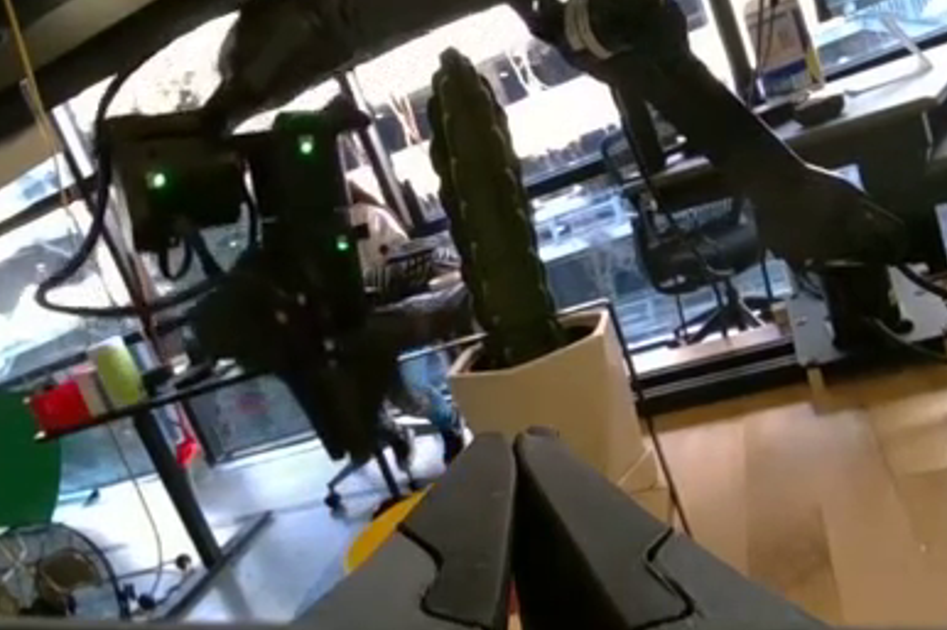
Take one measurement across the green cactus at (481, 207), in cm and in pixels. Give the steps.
True size ≈ 5.8 cm
Edges: (449, 216), (525, 196)
Apparent size = √((525 - 449)² + (216 - 196)²) = 79 px
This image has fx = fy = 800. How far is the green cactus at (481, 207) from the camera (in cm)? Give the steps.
Distance = focal length × true size / apparent size = 800 × 5.8 / 79 = 58.7 cm
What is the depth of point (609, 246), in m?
3.275
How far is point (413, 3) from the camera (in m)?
0.505
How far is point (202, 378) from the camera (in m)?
2.343
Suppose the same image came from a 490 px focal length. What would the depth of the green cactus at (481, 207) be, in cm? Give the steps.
Distance = focal length × true size / apparent size = 490 × 5.8 / 79 = 36.0 cm
